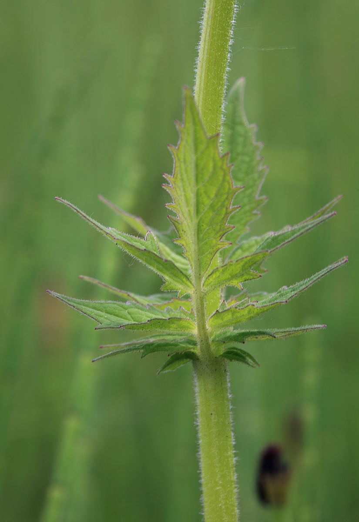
Need depth of the leaf with toothed margin near [199, 190] from the camera. In centimeters, please.
16.6
Find the real distance, not the image one, between the leaf with toothed margin near [199, 190] and the opposite leaf pair near [202, 250]. In centimeters, please.
1.6
Give an estimate of the distance between the surface at [251, 207] and the surface at [202, 68]. In centimeters, please.
4.2
